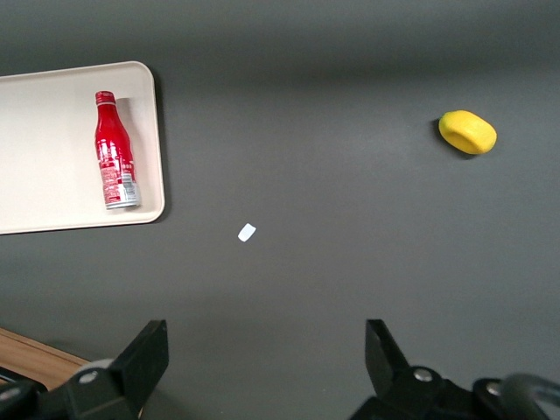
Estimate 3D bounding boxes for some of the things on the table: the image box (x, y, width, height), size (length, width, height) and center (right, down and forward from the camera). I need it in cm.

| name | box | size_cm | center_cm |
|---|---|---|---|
| yellow lemon | [438, 110, 59, 44] | [8.0, 4.8, 5.3] | [27.6, -11.6, 50.4] |

